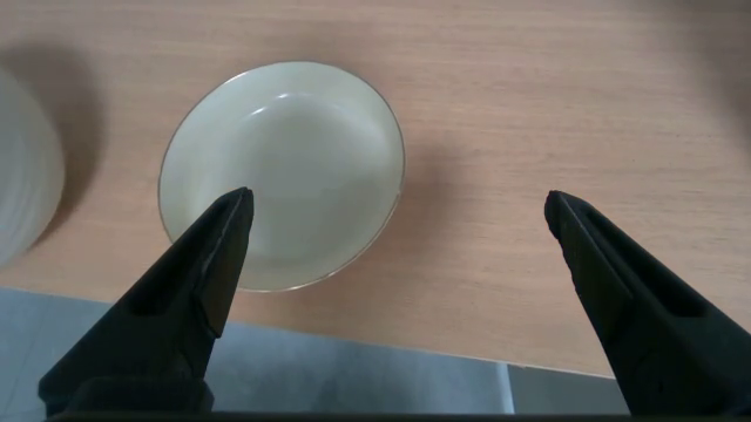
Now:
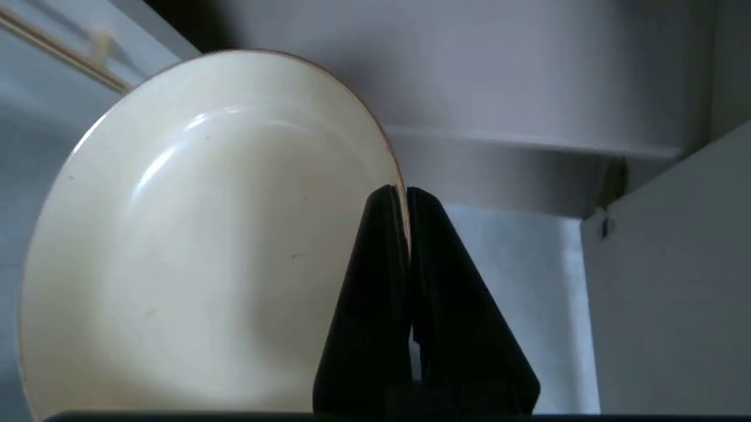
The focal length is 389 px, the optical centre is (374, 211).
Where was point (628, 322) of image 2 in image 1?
out of view
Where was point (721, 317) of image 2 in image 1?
out of view
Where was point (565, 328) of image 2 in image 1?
out of view
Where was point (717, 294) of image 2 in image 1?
out of view
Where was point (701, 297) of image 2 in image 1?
out of view
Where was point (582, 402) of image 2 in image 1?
out of view
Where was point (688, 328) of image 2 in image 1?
out of view
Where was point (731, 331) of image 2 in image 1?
out of view
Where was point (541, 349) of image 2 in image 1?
out of view
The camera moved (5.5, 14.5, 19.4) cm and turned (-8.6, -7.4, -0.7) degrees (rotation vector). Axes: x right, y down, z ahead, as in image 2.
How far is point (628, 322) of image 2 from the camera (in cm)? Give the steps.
In image 1: out of view, so can't triangulate
Depth ≈ 42.3 cm
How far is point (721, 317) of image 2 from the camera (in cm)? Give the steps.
In image 1: out of view, so can't triangulate
Depth ≈ 26.5 cm
